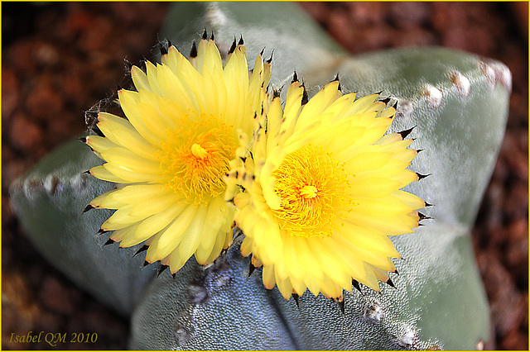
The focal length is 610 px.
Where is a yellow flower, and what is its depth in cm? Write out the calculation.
Pixel: (177, 152)
Opposite edges: (146, 259), (212, 38)
Size in pixels = √((212 - 146)² + (259 - 38)²) = 231 px
Physical size ≈ 4.7 cm
Depth = focal length × physical size / size in pixels = 610 × 4.7 / 231 = 12.4 cm
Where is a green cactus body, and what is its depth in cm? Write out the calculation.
Pixel: (78, 228)
Opposite edges: (40, 162), (129, 312)
Size in pixels = √((129 - 40)² + (312 - 162)²) = 174 px
Physical size ≈ 4.7 cm
Depth = focal length × physical size / size in pixels = 610 × 4.7 / 174 = 16.5 cm
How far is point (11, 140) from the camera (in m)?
0.206
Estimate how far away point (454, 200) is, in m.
0.168
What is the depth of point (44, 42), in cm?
21.4
